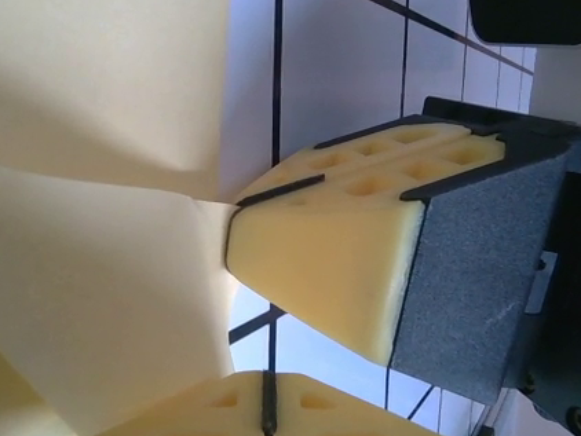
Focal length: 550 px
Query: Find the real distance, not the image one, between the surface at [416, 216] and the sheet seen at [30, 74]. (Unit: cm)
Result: 7.1 cm.
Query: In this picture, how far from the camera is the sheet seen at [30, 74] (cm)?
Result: 8.5 cm.
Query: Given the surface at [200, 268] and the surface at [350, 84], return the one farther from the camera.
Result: The surface at [350, 84].
